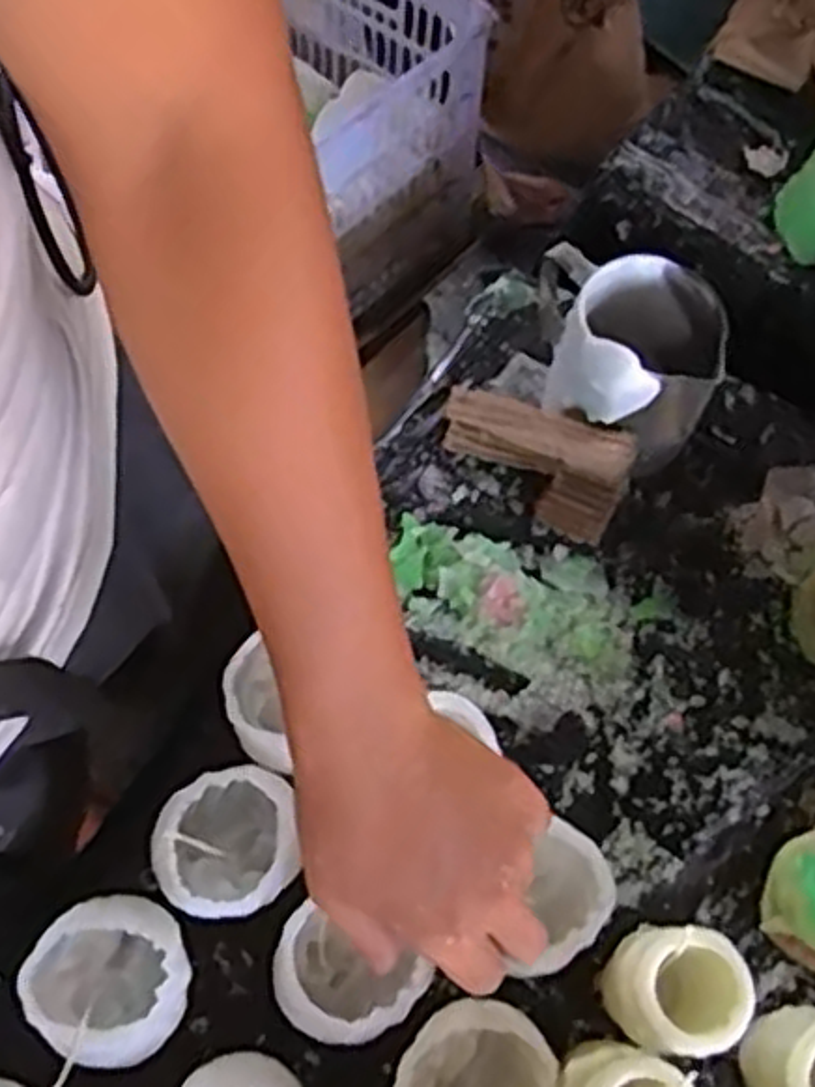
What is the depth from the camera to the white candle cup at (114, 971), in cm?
53.2
